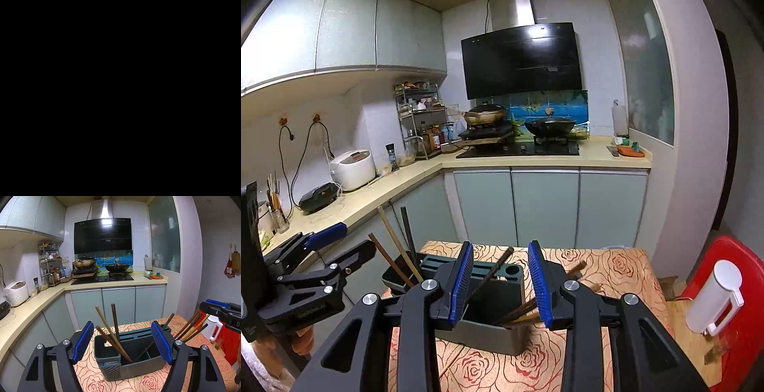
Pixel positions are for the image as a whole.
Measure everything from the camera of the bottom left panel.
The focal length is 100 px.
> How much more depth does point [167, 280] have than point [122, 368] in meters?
About 0.871m
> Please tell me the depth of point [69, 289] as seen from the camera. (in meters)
About 0.991m
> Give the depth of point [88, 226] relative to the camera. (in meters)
About 1.134m
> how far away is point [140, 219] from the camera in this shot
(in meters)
About 1.271m
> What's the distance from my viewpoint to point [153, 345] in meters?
About 0.247m
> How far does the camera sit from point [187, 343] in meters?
About 0.344m
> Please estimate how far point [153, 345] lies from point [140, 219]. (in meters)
About 1.745m
